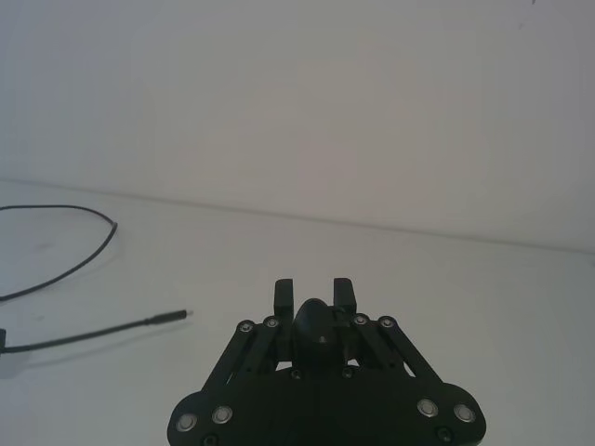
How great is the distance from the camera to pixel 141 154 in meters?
0.65

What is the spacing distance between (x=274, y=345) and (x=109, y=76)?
2.038ft

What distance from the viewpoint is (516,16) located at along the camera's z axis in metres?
0.43

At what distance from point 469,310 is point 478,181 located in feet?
0.76

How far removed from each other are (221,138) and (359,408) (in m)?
0.55

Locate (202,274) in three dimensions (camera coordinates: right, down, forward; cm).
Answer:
(-11.6, 6.2, 43.7)

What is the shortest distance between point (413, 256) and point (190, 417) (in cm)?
41.1

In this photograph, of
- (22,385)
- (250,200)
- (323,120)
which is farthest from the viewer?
(250,200)

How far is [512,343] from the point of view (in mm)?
337

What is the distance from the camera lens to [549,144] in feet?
1.59

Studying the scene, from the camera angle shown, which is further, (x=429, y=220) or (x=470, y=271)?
(x=429, y=220)

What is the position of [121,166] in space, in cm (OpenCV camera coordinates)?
(-33.1, -10.5, 67.5)

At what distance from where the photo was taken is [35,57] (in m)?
0.62

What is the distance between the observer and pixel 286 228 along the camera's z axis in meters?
0.56

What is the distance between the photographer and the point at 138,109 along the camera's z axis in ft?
2.01

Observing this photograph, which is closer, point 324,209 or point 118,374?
point 118,374

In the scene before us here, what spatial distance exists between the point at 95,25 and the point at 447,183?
0.60 meters

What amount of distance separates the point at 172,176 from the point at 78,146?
199 mm

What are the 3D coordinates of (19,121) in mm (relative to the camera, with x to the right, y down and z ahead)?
(-534, -194, 689)

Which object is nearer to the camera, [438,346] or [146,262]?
[438,346]

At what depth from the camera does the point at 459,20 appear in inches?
17.69

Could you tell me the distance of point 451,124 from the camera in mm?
505

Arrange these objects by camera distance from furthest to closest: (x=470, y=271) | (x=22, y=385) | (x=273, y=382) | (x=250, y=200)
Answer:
1. (x=250, y=200)
2. (x=470, y=271)
3. (x=22, y=385)
4. (x=273, y=382)
